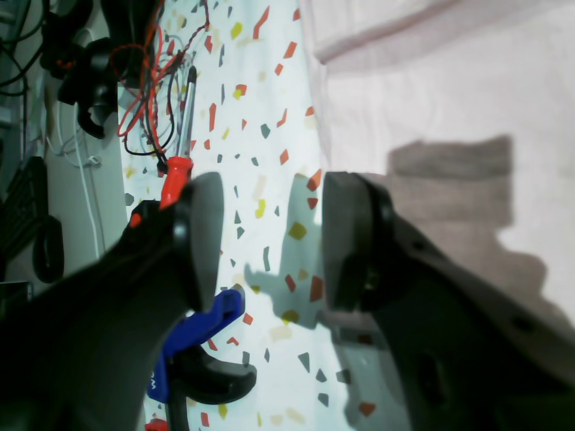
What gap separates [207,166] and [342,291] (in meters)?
0.187

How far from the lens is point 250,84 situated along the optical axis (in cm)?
21.8

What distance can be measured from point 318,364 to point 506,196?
116mm

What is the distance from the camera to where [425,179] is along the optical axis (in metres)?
0.134

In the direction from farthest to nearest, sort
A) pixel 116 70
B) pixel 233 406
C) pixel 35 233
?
1. pixel 35 233
2. pixel 116 70
3. pixel 233 406

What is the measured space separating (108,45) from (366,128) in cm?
33.8

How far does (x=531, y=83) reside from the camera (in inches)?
4.35

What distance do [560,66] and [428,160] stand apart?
4.9 centimetres

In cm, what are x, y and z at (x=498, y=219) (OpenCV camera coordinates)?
(7.4, 0.1, 11.6)

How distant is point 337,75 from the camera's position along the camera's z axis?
0.168 metres

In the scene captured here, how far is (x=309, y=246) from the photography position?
0.176 metres

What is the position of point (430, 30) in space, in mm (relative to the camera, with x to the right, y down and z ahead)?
(59, -76, 135)

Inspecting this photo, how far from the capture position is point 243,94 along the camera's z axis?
222 mm

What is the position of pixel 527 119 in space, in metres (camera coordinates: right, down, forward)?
(0.081, -0.032, 0.111)

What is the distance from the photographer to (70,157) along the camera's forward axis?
0.507m

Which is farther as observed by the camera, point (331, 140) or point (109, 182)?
point (109, 182)

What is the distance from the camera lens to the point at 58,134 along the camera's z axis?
0.564m

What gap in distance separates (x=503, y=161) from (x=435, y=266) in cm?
6.9

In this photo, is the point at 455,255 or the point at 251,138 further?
the point at 251,138

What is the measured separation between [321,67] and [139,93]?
0.233 metres

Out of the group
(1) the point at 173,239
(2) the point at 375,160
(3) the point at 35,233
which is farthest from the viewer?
(3) the point at 35,233

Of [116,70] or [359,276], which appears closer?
[359,276]

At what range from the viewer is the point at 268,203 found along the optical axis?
0.657 feet
